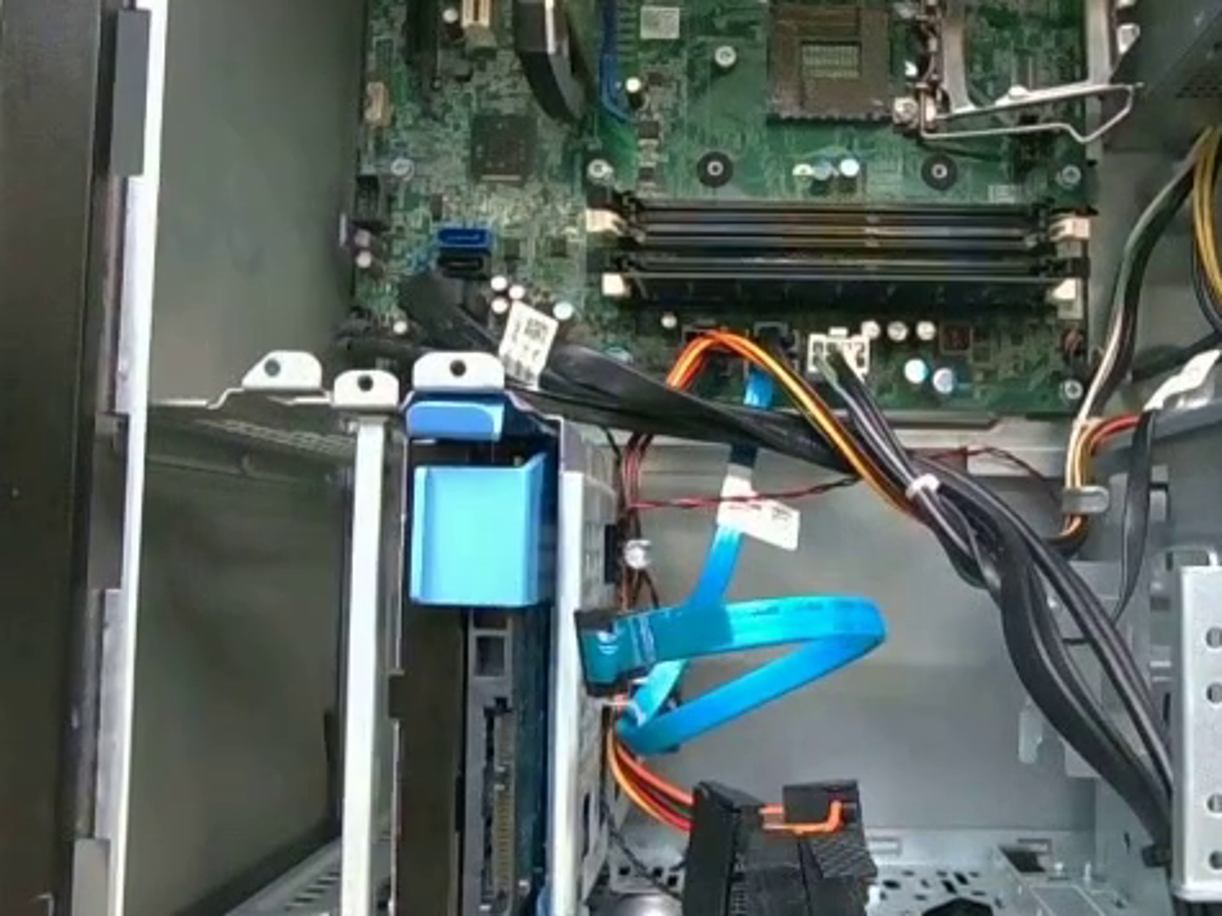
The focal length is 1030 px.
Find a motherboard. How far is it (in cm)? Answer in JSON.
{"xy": [647, 75], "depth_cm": 34.4}
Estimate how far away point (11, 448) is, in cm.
17.8
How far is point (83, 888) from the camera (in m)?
0.179
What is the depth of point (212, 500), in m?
0.259
